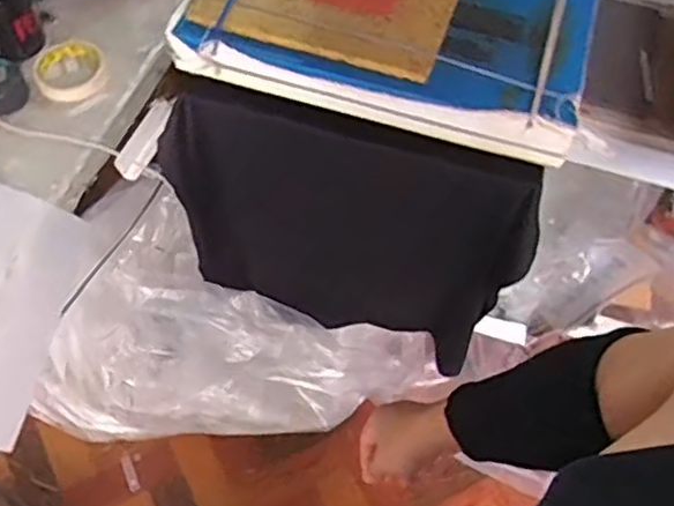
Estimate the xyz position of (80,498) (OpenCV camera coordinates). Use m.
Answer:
(-0.511, 0.487, 1.499)

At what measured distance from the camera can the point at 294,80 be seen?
2.453 feet

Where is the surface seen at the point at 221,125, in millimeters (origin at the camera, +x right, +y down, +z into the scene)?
(-136, -151, 860)

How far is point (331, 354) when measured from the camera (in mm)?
1093

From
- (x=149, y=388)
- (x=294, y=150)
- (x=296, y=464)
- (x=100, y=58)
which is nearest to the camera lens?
(x=294, y=150)

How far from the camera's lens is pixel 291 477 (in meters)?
1.561

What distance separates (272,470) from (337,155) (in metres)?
0.918

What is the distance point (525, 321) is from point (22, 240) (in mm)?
924

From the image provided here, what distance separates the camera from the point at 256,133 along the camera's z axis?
855mm

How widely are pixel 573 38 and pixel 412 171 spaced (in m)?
0.230

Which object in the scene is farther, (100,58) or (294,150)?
(100,58)

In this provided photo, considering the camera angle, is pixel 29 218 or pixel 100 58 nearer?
pixel 29 218

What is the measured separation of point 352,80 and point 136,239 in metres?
0.659

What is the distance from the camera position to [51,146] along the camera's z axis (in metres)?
0.953

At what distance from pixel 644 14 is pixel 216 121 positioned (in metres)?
0.643

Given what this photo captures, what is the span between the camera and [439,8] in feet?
2.540

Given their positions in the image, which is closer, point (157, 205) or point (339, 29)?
point (339, 29)

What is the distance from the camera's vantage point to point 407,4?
30.34 inches

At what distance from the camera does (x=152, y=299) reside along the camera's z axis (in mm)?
1159

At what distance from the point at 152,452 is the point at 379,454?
35.00 inches

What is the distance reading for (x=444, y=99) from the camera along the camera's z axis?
28.06 inches

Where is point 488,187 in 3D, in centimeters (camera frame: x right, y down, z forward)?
(16.9, -7.3, 80.9)

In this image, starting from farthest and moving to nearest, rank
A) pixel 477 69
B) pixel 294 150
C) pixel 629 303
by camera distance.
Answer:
pixel 629 303, pixel 294 150, pixel 477 69
